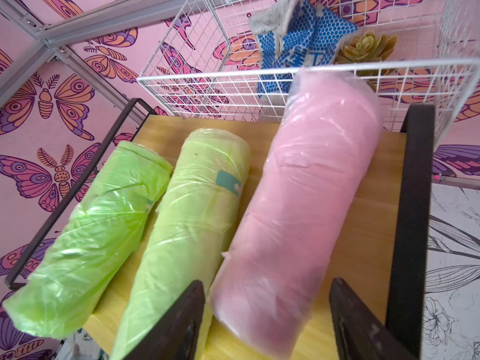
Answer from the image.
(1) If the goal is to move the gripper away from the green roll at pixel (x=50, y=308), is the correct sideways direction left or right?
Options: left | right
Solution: right
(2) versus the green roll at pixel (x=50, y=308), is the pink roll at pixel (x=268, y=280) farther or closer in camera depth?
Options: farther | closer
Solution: closer
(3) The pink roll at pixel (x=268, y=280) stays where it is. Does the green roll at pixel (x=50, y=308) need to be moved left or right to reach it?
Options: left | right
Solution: right
